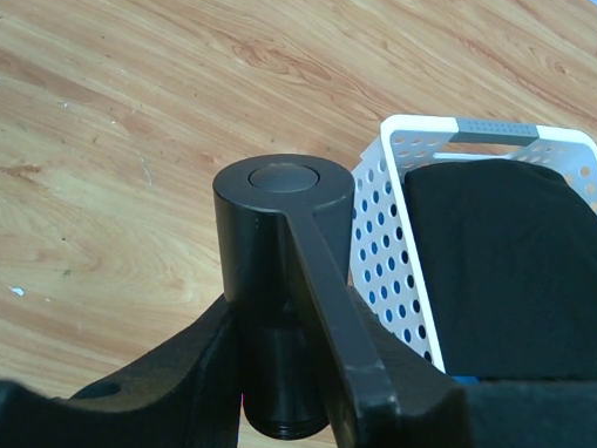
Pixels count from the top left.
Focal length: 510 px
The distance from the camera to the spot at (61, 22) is 0.338 m.
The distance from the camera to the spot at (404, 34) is 0.471 m.
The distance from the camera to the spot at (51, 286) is 0.283 m.
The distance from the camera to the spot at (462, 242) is 0.329 m.
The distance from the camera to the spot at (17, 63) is 0.318 m.
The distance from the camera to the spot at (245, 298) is 0.108 m.
